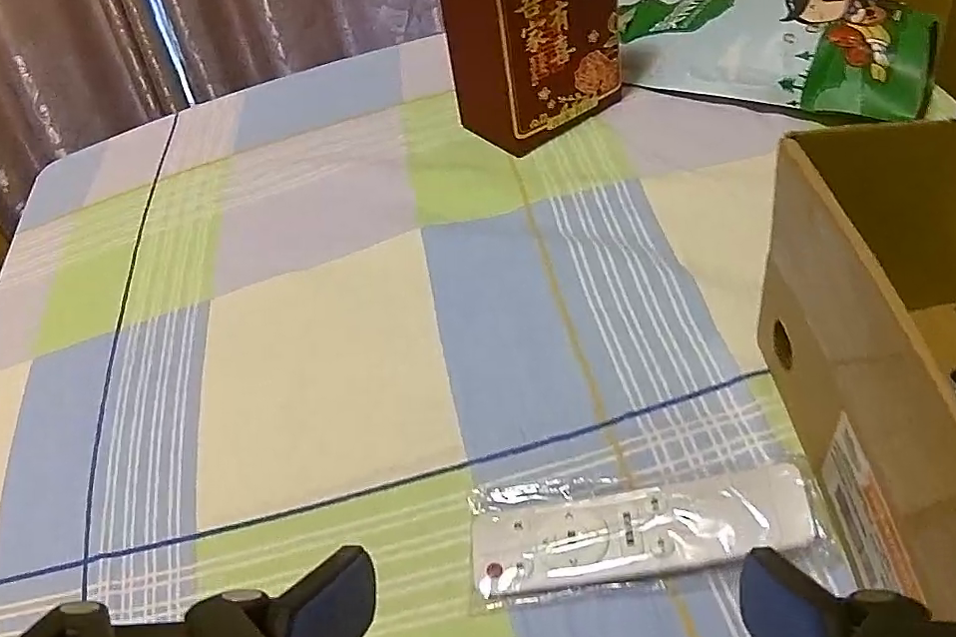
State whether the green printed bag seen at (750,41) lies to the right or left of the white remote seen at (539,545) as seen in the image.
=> right
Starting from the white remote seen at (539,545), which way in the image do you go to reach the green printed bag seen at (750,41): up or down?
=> up
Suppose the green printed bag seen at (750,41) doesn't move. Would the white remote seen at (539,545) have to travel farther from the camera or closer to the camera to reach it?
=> farther
